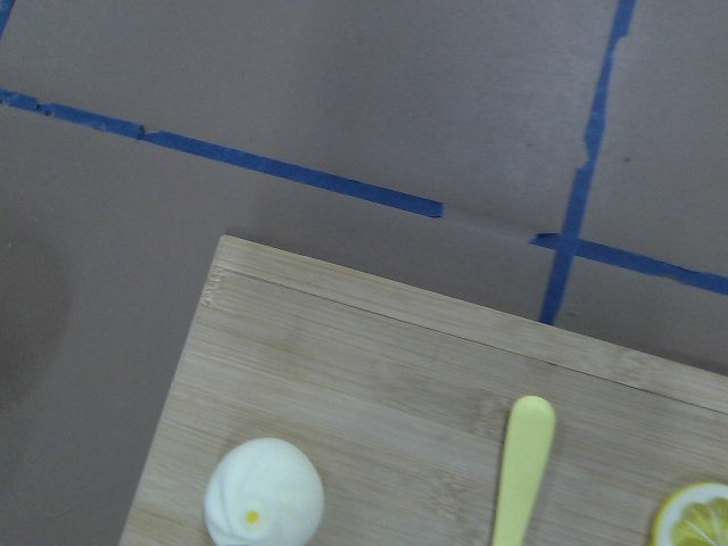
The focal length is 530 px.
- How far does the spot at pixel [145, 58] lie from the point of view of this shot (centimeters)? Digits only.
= 34.0
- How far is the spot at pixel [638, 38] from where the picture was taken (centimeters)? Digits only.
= 30.9
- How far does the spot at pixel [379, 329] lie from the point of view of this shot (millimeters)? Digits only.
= 284
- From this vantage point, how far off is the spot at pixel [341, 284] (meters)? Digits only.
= 0.291
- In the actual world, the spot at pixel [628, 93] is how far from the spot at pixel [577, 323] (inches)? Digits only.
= 5.4
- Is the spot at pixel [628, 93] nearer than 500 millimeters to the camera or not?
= yes
